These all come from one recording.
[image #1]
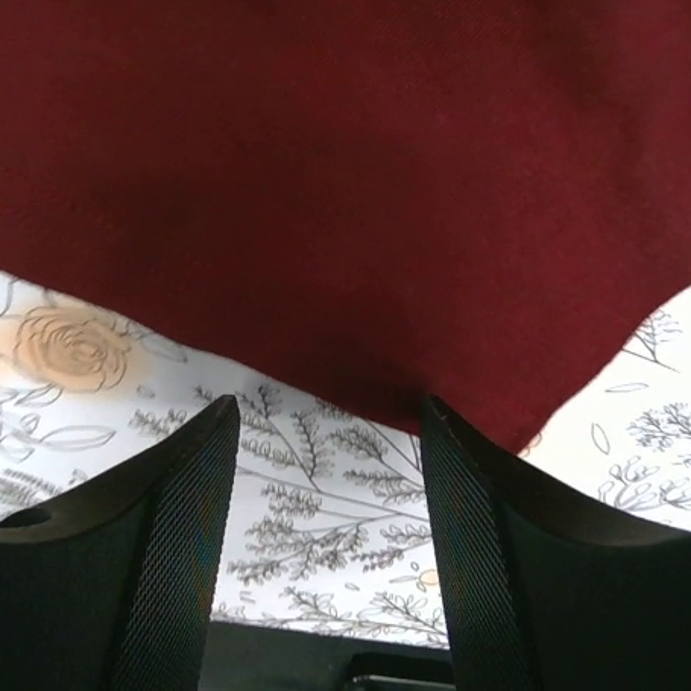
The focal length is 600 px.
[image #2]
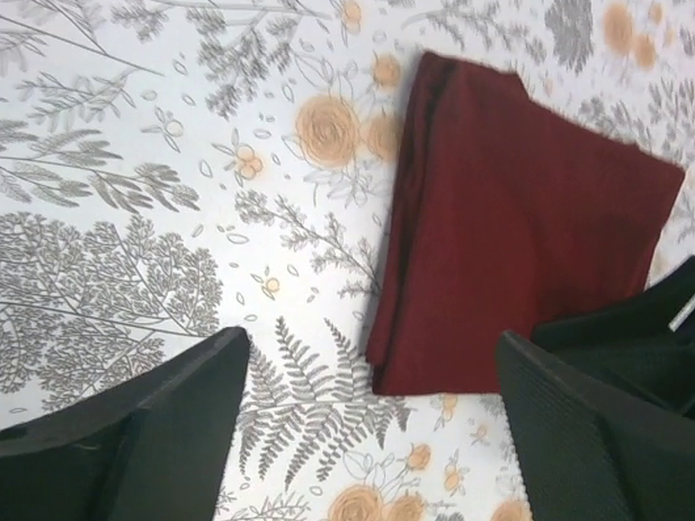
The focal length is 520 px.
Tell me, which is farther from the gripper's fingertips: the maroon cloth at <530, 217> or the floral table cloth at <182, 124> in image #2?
The maroon cloth.
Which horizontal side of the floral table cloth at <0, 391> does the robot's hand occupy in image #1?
Right.
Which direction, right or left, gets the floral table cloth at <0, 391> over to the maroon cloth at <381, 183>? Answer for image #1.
Right.
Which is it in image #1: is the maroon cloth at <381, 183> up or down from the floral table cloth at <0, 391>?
Up.
